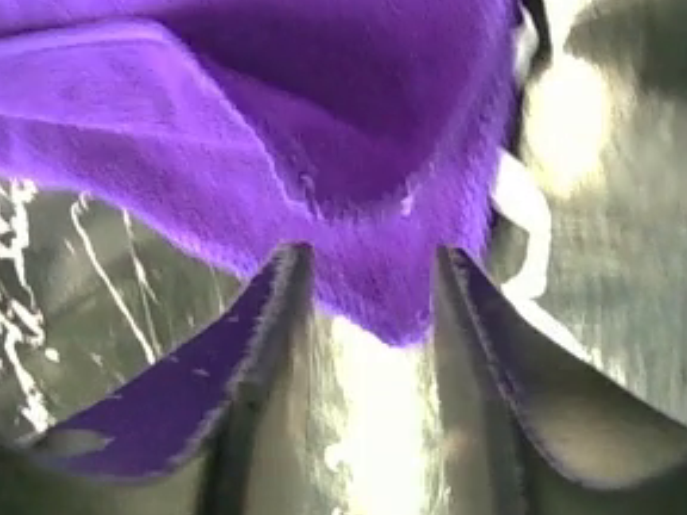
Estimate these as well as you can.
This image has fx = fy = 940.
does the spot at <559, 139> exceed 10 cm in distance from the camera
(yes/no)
Yes.
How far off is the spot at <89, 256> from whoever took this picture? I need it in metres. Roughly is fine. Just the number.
0.30
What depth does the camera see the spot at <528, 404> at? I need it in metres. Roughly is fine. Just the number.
0.09
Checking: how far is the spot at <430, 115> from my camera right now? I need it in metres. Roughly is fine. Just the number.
0.18
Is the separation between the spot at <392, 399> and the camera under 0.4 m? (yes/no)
Yes.
